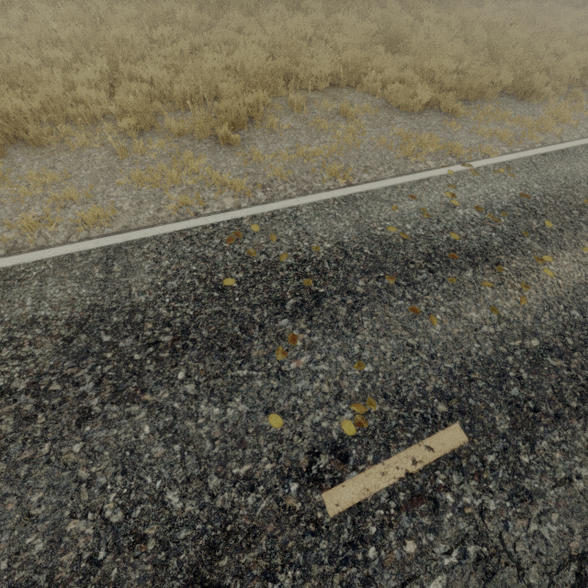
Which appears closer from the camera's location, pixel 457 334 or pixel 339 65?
pixel 457 334

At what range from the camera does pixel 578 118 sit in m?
7.16

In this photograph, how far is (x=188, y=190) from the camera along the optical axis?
4707 mm

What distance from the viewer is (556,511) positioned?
2.58 meters

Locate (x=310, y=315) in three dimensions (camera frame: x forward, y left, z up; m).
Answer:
(3.41, -0.19, -0.25)

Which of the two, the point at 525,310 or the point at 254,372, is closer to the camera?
the point at 254,372

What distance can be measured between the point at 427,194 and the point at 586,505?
4269 mm

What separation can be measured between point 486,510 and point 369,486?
3.36 ft

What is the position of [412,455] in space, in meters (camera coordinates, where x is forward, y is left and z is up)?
(2.70, -1.09, -1.48)

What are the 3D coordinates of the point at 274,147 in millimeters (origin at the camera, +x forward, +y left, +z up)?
(5566, 374, 2775)

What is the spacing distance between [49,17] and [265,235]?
907cm

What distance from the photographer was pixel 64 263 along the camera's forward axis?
3568 millimetres

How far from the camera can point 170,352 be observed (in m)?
3.03

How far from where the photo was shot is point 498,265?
4.12m

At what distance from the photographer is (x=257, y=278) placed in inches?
144

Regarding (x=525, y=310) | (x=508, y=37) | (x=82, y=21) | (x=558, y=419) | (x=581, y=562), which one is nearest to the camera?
(x=581, y=562)

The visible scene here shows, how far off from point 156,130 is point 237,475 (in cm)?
579

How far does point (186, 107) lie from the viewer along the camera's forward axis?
6.08 m

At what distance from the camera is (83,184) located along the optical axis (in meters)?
4.56

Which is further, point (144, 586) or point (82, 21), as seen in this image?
point (82, 21)

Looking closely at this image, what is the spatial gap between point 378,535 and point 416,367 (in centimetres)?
154

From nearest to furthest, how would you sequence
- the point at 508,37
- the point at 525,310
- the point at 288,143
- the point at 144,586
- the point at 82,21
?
the point at 144,586
the point at 525,310
the point at 288,143
the point at 82,21
the point at 508,37

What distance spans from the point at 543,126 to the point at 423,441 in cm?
844
